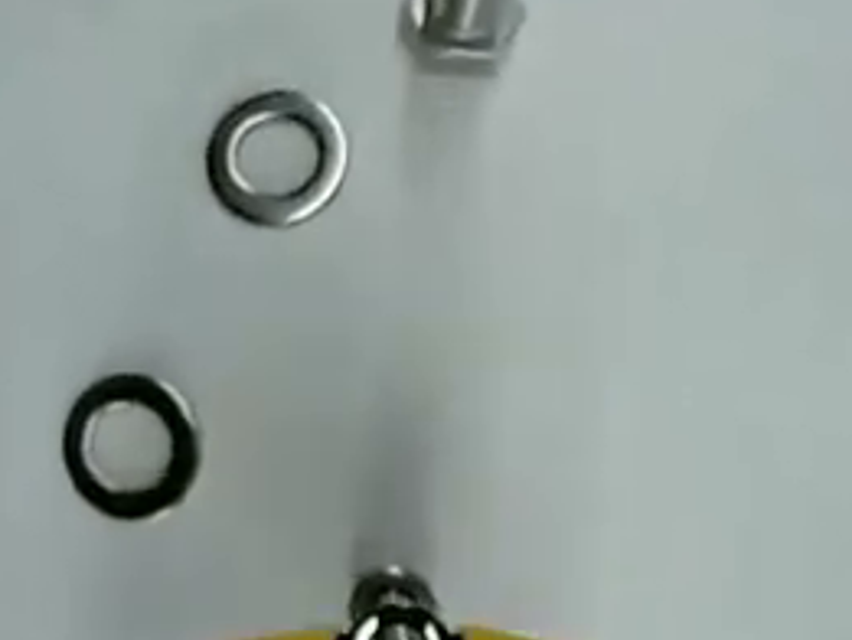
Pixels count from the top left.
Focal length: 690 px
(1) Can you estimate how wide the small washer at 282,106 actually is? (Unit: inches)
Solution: 1.4
